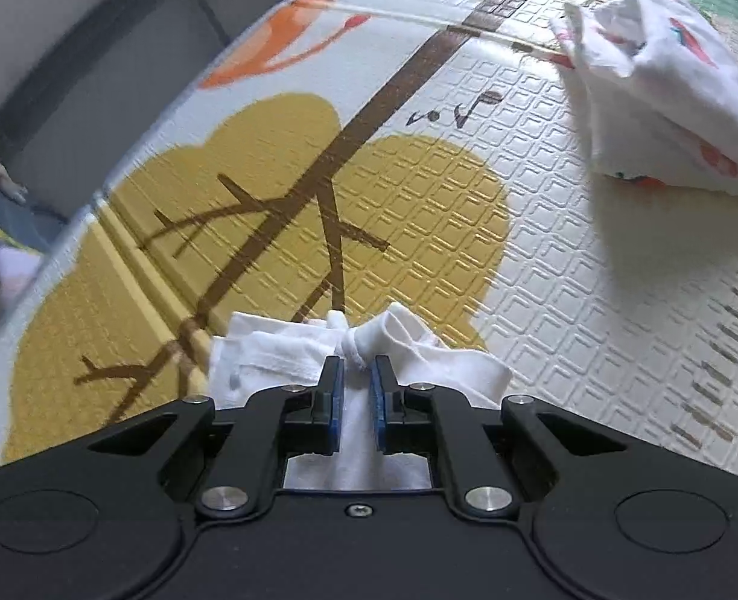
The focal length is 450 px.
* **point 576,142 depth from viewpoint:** 8.8 inches
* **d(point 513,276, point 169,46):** 48.4 inches
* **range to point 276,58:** 13.8 inches
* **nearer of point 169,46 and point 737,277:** Point 737,277
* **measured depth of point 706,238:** 7.2 inches
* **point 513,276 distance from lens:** 8.2 inches
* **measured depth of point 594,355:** 7.2 inches
